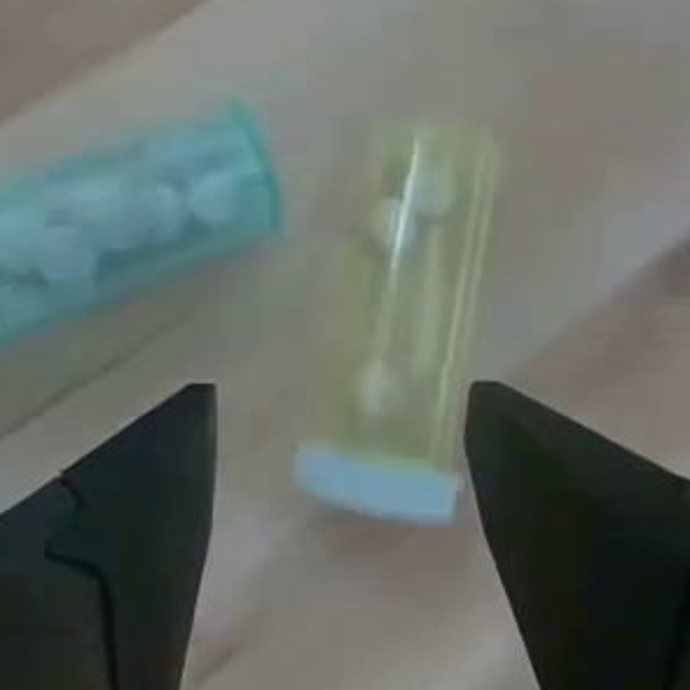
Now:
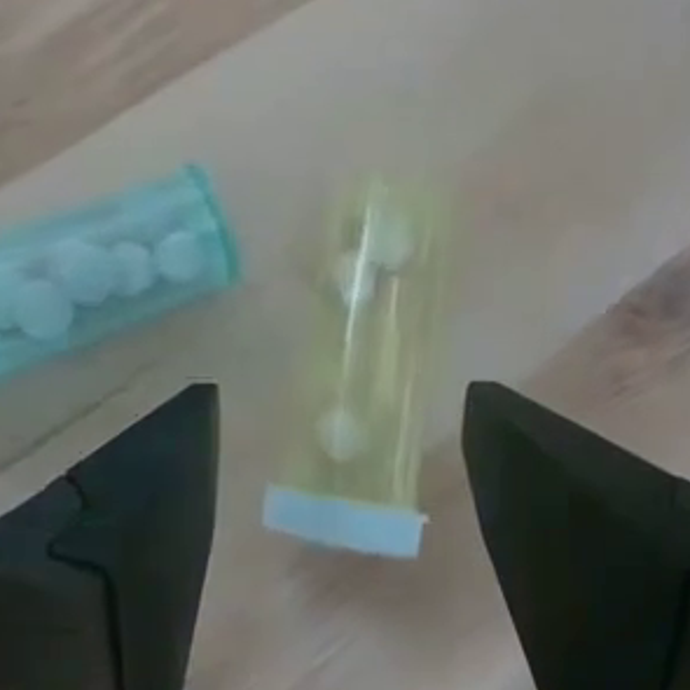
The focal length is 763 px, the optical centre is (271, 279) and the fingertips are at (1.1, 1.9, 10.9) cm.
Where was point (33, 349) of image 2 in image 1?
[58, 300]
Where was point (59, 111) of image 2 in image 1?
[75, 33]
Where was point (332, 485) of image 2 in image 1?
[367, 441]
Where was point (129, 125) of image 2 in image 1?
[153, 49]
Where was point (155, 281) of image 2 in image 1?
[189, 227]
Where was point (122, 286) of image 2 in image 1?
[154, 232]
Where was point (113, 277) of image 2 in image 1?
[144, 222]
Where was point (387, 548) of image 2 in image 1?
[421, 510]
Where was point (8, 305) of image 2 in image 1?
[29, 252]
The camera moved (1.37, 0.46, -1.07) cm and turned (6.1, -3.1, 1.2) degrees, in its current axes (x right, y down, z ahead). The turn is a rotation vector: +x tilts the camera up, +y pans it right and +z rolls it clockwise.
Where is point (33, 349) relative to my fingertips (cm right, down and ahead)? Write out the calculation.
Same point in image 1: (58, 300)
Lens distortion: small
Corrected for the turn = (58, 300) rotated by (-6.1, 3.1, -1.2) degrees = (102, 385)
Parallax in x = 102 - 33 = 69 px
Pixels from centre = 102 - 271 = -169 px
Depth = (focal length × move right - pixels from centre × move ahead) / parallax = (763 × 1.37 - (-169) × (-1.07)) / 69 = (1045.31 - 180.83) / 69 = 864.48 / 69 = 12.5 cm
Right of the camera = (x - centre x) × depth / focal length = (33 - 271) × 12.5 / 763 = -3.9 cm
Down from the camera = (y - centre y) × depth / focal length = (349 - 279) × 12.5 / 763 = 1.1 cm
Offset = (right, down, depth) - fingertips = (-3.9, 1.1, 12.5) - (1.1, 1.9, 10.9) = (-5.0, -0.8, 1.6) cm
Is that point where the fingertips would close? no
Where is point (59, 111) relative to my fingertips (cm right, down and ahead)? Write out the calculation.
Same point in image 1: (75, 33)
Lens distortion: small
Corrected for the turn = (75, 33) rotated by (-6.1, 3.1, -1.2) degrees = (119, 126)
Parallax in x = 119 - 59 = 60 px
Pixels from centre = 119 - 271 = -152 px
Depth = (focal length × move right - pixels from centre × move ahead) / parallax = (763 × 1.37 - (-152) × (-1.07)) / 60 = (1045.31 - 162.64) / 60 = 882.67 / 60 = 14.7 cm
Right of the camera = (x - centre x) × depth / focal length = (59 - 271) × 14.7 / 763 = -4.1 cm
Down from the camera = (y - centre y) × depth / focal length = (111 - 279) × 14.7 / 763 = -3.2 cm
Offset = (right, down, depth) - fingertips = (-4.1, -3.2, 14.7) - (1.1, 1.9, 10.9) = (-5.2, -5.1, 3.8) cm
Is that point where the fingertips would close? no
